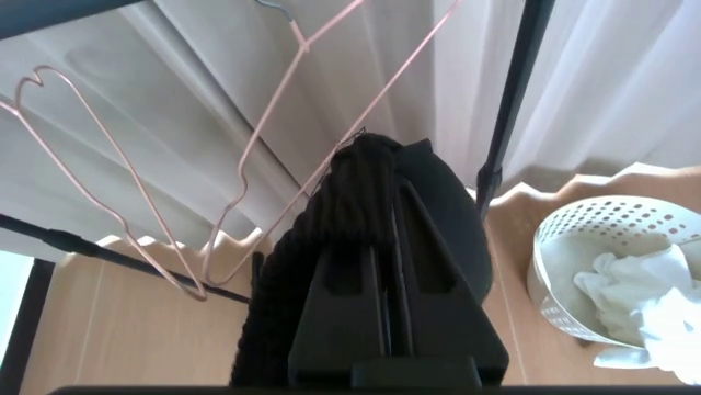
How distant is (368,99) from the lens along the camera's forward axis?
75.1cm

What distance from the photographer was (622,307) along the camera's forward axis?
915 mm

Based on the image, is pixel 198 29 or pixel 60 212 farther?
pixel 60 212

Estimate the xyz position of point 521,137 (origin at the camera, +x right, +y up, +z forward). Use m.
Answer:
(0.441, 0.154, 0.901)

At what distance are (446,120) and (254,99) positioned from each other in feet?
1.386

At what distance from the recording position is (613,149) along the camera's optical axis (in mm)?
1030

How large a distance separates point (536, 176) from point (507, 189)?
0.106 m

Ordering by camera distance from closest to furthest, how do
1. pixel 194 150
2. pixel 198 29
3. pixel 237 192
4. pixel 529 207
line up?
pixel 198 29 < pixel 194 150 < pixel 237 192 < pixel 529 207

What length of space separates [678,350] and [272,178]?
101.1cm

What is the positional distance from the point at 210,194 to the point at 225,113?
438 mm

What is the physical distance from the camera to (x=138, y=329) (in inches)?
56.18

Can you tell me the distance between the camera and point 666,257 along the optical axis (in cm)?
91.4

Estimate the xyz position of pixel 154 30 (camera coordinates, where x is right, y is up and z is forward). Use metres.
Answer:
(-0.291, 0.254, 0.532)

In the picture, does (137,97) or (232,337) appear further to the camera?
(232,337)

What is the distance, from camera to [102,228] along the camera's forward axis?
1329mm

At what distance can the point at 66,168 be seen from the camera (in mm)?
912

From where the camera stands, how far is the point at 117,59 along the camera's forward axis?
1.921ft

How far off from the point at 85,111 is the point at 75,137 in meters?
0.129

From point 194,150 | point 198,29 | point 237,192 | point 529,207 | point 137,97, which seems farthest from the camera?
point 529,207

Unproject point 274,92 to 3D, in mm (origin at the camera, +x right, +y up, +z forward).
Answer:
(-145, 207, 699)

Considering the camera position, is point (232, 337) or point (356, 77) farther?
point (232, 337)

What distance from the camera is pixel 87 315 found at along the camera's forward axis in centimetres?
150.9

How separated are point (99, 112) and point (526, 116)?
92.6cm
